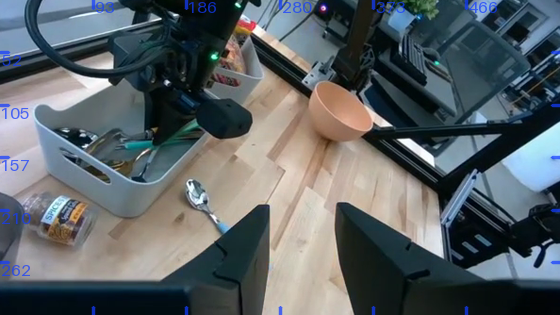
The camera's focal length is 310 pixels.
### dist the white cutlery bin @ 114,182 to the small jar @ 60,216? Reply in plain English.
About 2.1 in, straight-line.

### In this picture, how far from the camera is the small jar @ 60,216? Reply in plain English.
It's 10.8 in away.

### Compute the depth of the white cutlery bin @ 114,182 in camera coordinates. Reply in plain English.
It's 11.6 in away.

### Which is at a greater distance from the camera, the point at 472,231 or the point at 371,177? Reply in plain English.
The point at 472,231 is the more distant one.

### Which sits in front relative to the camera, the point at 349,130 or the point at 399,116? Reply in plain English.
The point at 349,130 is the nearer one.

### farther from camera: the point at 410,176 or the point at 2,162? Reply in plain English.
It's the point at 410,176.

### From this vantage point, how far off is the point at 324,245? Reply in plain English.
Roughly 18.4 in.

